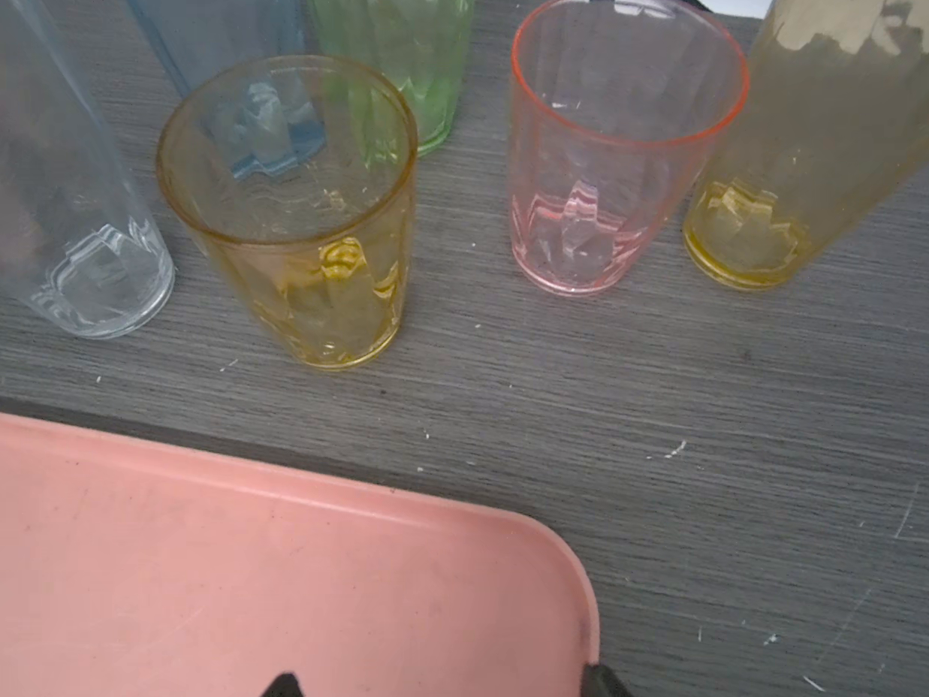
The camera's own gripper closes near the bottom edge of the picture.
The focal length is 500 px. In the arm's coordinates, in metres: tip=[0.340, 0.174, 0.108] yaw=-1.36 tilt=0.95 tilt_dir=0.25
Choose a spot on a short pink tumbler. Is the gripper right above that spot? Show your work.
Short pink tumbler: pixel (612, 159)
Spot straight below the gripper: (452, 684)
Offset right in the picture ≈ 0.059 m
Offset up in the picture ≈ 0.148 m
Picture right, in the arm's axes = (cos(yaw), sin(yaw)) = (cos(-1.36), sin(-1.36)) = (0.209, -0.978)
Picture up, in the arm's axes = (-sin(yaw), cos(yaw)) = (0.978, 0.209)
Move = offset right · picture right + offset up · picture up = 0.059 · (0.209, -0.978) + 0.148 · (0.978, 0.209) = (0.157, -0.027) m
Goal = tip + move = (0.340, 0.174) + (0.157, -0.027) = (0.497, 0.147) m
Length of the move = √(0.157² + (-0.027)²) = 0.159 m
Lined up (within 0.02 m)? 0.159 ≥ 0.02, so no
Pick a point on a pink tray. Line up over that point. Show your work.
Pink tray: pixel (51, 597)
Spot straight below the gripper: (452, 684)
Offset right in the picture ≈ -0.150 m
Offset up in the picture ≈ 0.028 m
Picture right, in the arm's axes = (cos(yaw), sin(yaw)) = (cos(-1.36), sin(-1.36)) = (0.209, -0.978)
Picture up, in the arm's axes = (-sin(yaw), cos(yaw)) = (0.978, 0.209)
Move = offset right · picture right + offset up · picture up = -0.150 · (0.209, -0.978) + 0.028 · (0.978, 0.209) = (-0.004, 0.153) m
Goal = tip + move = (0.340, 0.174) + (-0.004, 0.153) = (0.336, 0.327) m
Length of the move = √((-0.004)² + 0.153²) = 0.153 m
Lined up before moving (within 0.02 m)? 0.153 ≥ 0.02, so no
